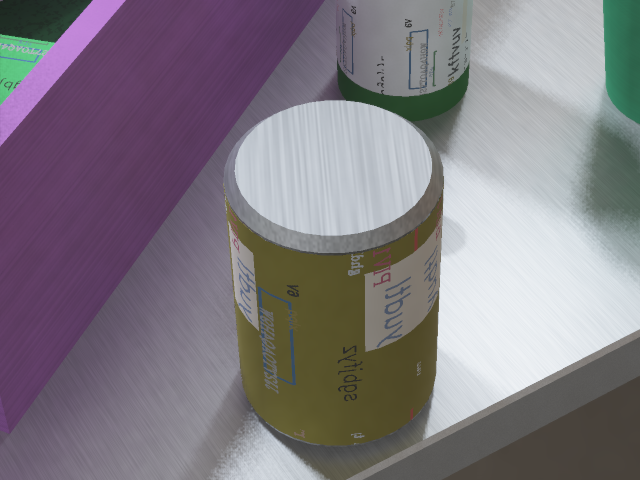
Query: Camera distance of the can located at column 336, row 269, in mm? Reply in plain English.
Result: 537mm, roughly.
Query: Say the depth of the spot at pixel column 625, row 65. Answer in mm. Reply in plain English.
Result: 710mm or so.
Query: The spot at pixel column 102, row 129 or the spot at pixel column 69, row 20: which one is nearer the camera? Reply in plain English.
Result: The spot at pixel column 102, row 129, it seems.
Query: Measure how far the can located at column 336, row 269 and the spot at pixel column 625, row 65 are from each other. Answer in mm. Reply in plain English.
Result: The distance is about 230mm.
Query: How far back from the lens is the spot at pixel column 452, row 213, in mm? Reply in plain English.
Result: 693mm, roughly.
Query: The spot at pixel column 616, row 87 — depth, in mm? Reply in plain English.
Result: Around 727mm.
